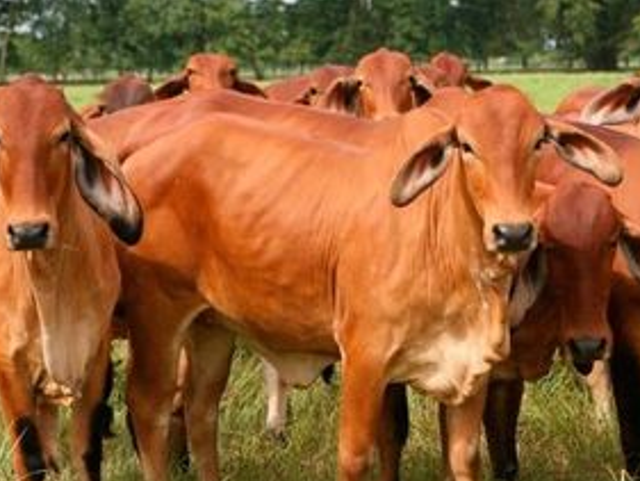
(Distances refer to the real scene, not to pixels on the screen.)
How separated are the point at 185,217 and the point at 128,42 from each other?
4703 cm

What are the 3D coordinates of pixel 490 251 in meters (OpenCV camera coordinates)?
(0.51, 0.03, 4.11)

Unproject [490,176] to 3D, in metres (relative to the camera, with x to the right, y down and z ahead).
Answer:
(0.50, -0.18, 3.99)

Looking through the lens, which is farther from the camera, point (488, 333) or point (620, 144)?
point (620, 144)

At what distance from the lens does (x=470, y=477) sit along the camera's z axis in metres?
4.50

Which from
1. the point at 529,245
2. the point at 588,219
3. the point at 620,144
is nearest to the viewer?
the point at 529,245

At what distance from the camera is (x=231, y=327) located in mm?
4985

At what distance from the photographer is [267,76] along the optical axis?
5061 cm

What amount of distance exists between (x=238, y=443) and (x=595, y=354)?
1.85 meters

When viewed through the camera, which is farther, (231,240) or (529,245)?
(231,240)

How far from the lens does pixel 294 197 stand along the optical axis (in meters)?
4.74

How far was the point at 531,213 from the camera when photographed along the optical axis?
13.1 ft

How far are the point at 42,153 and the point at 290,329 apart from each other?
1081 mm

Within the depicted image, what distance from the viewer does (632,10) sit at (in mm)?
50018

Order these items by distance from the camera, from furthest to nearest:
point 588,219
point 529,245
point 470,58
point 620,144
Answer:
point 470,58
point 620,144
point 588,219
point 529,245

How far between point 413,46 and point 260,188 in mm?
44741

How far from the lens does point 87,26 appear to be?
50422mm

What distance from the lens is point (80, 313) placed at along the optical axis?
175 inches

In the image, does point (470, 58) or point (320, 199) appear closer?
point (320, 199)

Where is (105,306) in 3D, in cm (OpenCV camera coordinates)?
(-68, 21, 452)

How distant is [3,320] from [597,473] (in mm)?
2320

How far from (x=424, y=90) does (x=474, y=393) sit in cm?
356

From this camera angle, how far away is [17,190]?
4064mm
